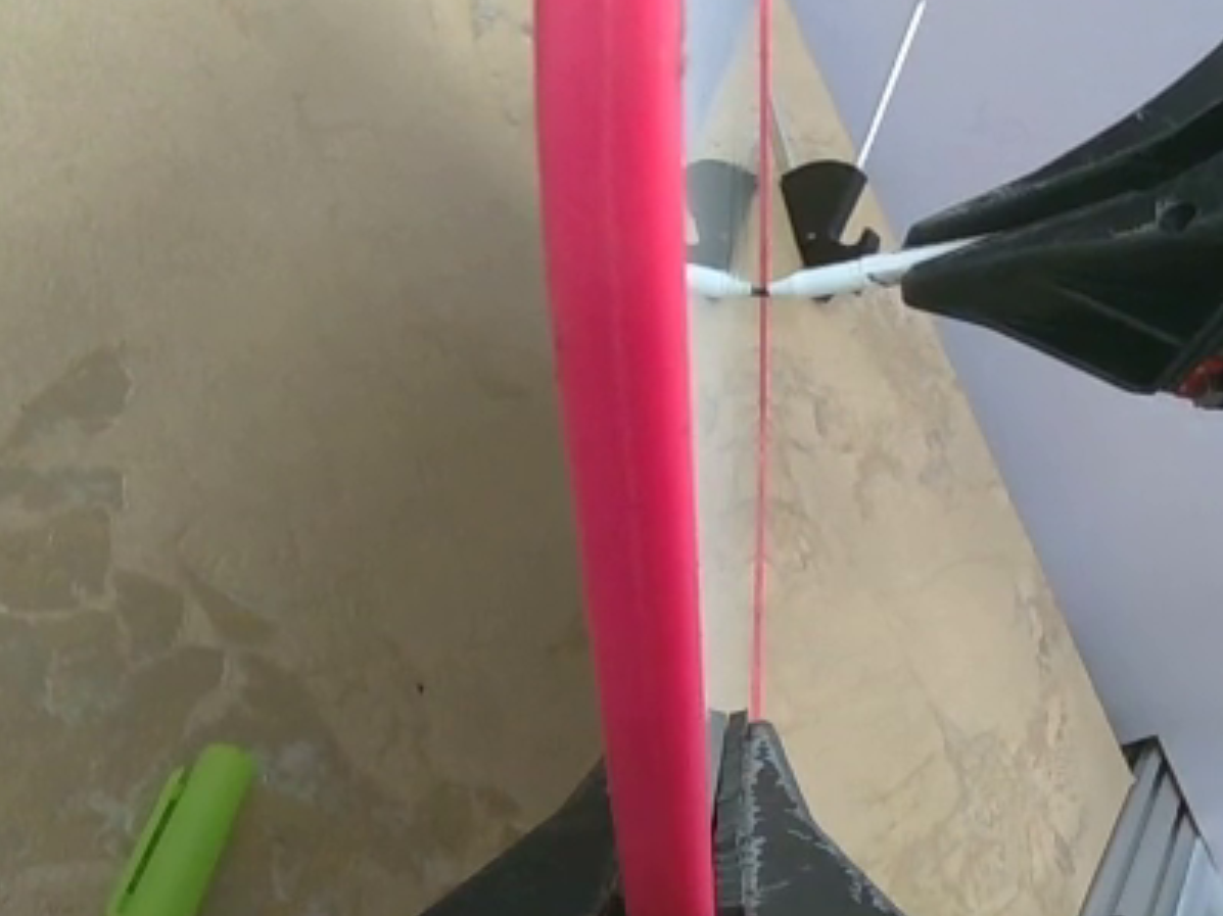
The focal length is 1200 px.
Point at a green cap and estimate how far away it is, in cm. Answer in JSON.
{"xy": [167, 883], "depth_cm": 22.0}
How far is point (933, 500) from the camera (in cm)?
62.0
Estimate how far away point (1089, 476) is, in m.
0.743
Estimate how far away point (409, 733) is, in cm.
28.6
